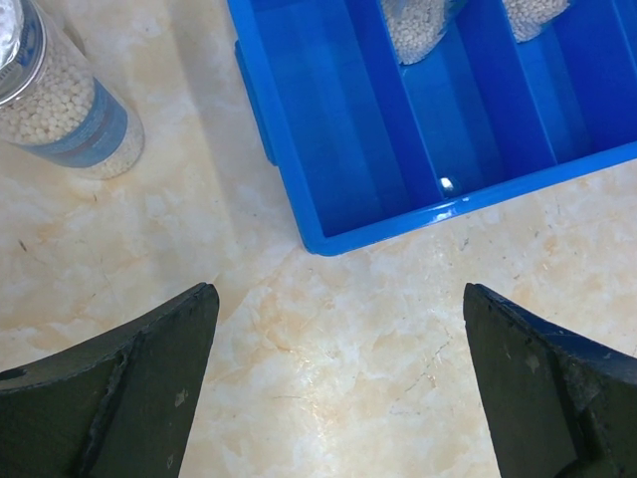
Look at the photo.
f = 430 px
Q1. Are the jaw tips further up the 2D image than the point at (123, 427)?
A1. Yes.

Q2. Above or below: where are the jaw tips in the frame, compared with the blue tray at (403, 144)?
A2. The jaw tips appear below the blue tray at (403, 144) in the frame.

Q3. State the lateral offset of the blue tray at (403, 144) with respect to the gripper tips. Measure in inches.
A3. Laterally, the blue tray at (403, 144) lies away from the gripper tips by 1.8 inches to the right.

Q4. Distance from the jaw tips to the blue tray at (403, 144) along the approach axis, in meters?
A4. Moving straight along its axis, the tool tip reaches the level of the blue tray at (403, 144) after 0.163 meters.

